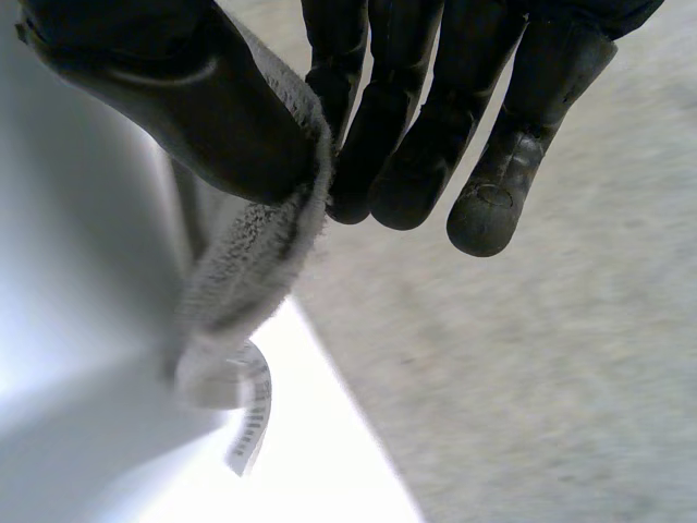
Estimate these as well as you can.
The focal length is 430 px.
Guess how far the surface at (x=671, y=293) is from the lens.
Answer: 51.0 centimetres
Estimate how far from the lens the surface at (x=648, y=352) is.
Answer: 52.2 centimetres
Does the surface at (x=390, y=278) fall at a range of less than 47 centimetres from the camera?
Answer: No
Along the viewing direction, how far away is the surface at (x=595, y=371)?
Answer: 54.2 centimetres
How far does the camera sit from the surface at (x=632, y=376)?
Answer: 52.9 centimetres
